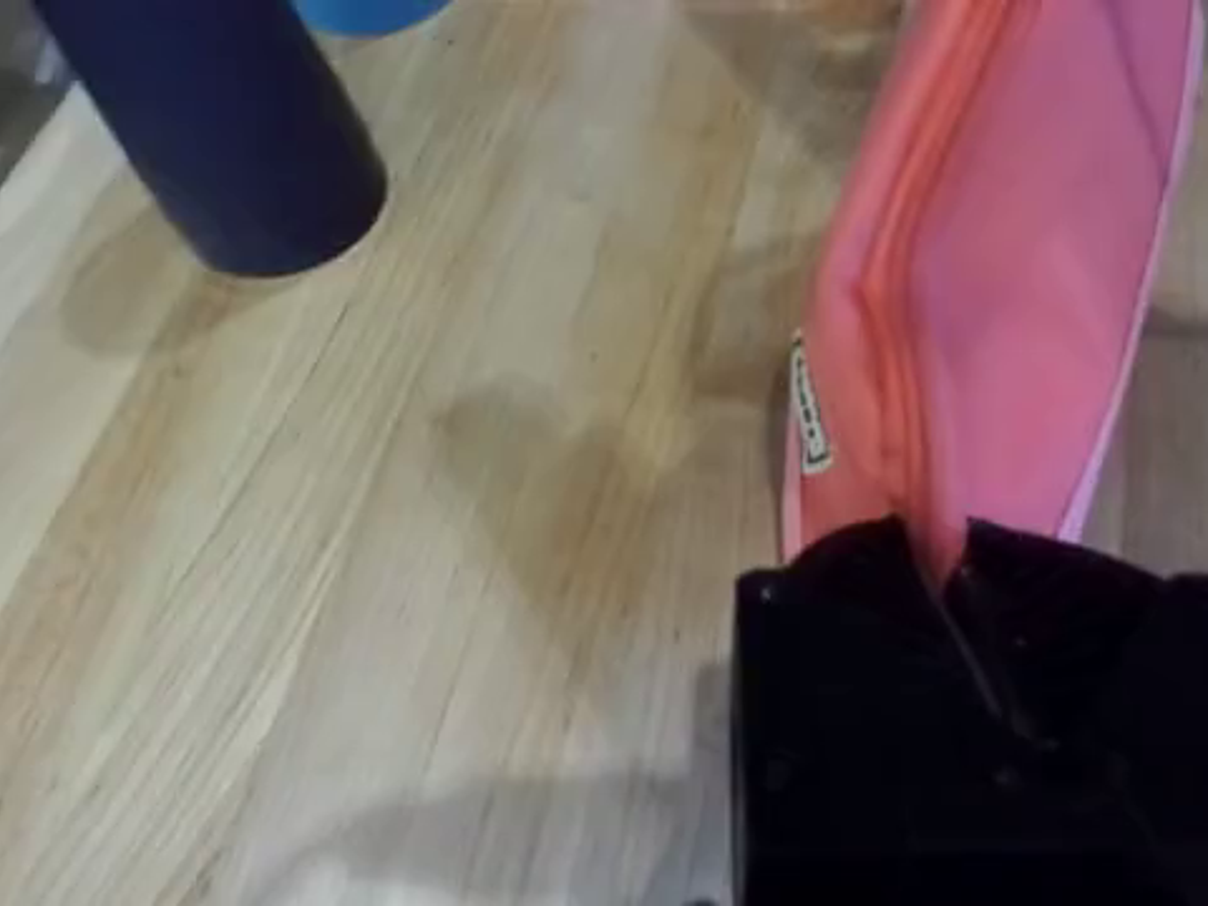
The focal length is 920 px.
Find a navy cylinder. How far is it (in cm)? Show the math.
Location: (212, 86)
Edges: (132, 161), (316, 47)
Span in pixels = √((316 − 132)² + (161 − 47)²) = 216 px
Real span ≈ 6.6 cm
Depth = focal length × real span / span in pixels = 920 × 6.6 / 216 = 28.1 cm
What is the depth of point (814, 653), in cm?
12.4
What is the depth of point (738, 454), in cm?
28.9
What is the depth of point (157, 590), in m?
0.270
